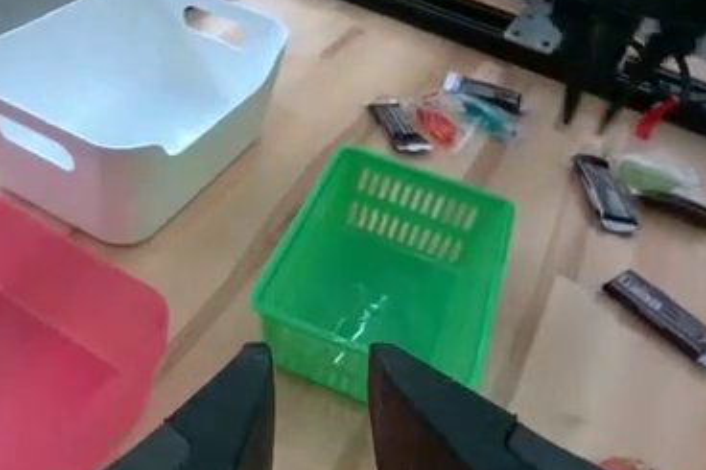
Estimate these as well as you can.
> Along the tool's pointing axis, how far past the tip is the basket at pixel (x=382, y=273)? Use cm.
27.4 centimeters
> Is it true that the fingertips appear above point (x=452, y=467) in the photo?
yes
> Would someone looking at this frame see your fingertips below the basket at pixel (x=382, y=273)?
yes
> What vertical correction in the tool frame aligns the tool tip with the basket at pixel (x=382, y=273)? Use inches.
down 3.4 inches
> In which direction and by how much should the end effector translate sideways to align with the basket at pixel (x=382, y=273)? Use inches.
right 2.5 inches
